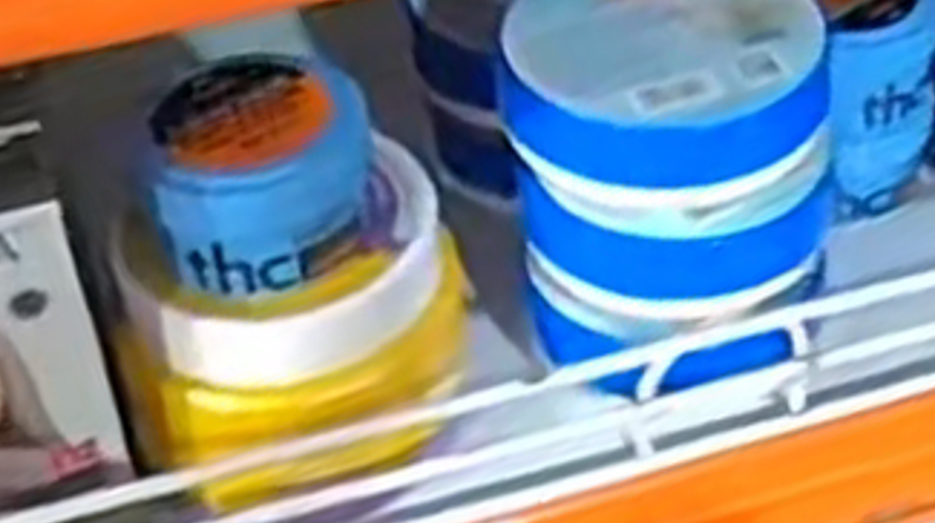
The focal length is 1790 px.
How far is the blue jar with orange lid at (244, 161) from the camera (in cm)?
40.8
